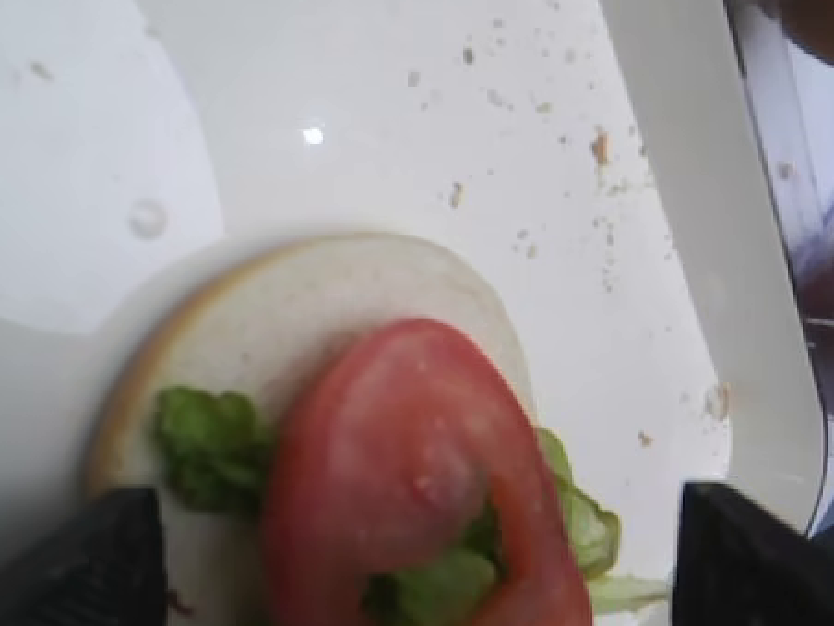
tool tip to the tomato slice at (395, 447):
0.016 meters
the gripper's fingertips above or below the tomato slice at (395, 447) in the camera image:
below
